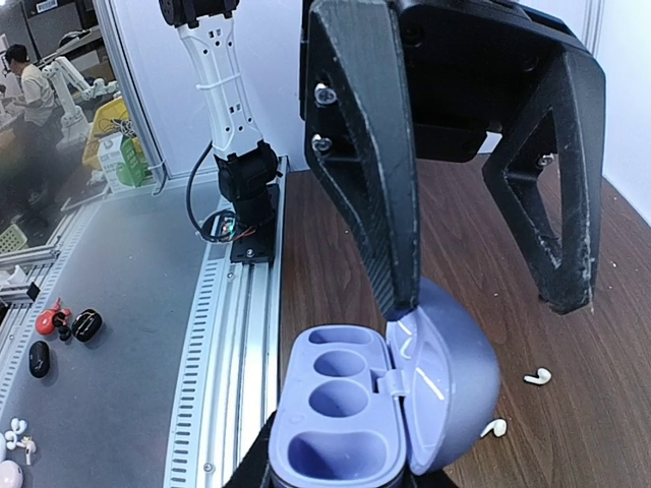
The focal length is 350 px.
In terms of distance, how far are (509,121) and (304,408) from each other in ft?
0.392

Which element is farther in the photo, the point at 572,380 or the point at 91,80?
the point at 91,80

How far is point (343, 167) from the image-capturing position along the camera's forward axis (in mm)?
113

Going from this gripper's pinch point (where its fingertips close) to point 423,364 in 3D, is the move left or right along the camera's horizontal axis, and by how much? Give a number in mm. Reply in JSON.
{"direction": "right", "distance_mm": 18}

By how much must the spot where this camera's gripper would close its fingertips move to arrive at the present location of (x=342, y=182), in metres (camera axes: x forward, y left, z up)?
(0.015, -0.002, 0.073)

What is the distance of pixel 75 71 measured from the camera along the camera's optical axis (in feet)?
2.904

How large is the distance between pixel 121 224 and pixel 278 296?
41.6 cm

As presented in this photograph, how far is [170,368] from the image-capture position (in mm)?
388

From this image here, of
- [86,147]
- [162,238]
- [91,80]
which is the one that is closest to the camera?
[162,238]

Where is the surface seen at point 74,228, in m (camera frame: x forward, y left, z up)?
(0.648, 0.592, 0.031)

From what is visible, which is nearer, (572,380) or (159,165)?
(572,380)

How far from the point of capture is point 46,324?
0.423 metres

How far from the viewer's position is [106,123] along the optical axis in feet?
2.835

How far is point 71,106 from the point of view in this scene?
3.130 feet

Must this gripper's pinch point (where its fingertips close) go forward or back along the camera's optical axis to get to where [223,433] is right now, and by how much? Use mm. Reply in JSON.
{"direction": "forward", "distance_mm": 233}

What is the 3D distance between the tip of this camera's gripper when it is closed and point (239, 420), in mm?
300

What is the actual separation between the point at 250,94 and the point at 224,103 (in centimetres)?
25.3

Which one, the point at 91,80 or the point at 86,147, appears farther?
the point at 91,80

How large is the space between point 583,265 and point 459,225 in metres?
0.478

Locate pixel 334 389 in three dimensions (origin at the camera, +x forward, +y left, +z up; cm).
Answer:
(7.6, -0.1, -3.5)

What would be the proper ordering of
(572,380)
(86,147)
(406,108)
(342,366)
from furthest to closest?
1. (86,147)
2. (572,380)
3. (342,366)
4. (406,108)

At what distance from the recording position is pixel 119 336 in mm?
427

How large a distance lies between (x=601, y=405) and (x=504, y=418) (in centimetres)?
13.2

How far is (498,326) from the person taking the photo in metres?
0.388

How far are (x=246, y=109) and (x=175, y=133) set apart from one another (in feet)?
1.082

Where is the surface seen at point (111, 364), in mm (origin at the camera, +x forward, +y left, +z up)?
(391, 303, -170)

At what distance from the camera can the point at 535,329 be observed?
1.227 ft
